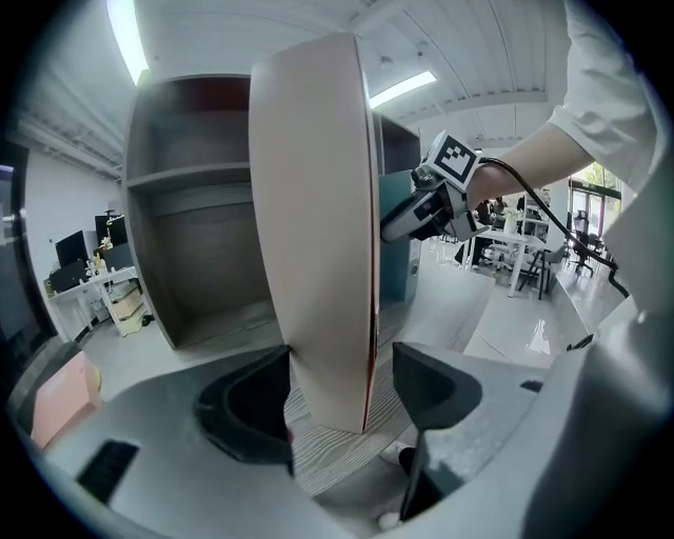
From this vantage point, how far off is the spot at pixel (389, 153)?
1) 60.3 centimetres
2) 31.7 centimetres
1
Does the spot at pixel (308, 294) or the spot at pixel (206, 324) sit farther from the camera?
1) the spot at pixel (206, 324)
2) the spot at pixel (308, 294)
1
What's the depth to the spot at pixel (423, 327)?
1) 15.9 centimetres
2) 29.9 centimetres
2
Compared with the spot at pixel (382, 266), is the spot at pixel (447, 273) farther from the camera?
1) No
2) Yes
2
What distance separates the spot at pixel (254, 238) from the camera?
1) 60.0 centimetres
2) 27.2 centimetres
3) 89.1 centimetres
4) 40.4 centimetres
4
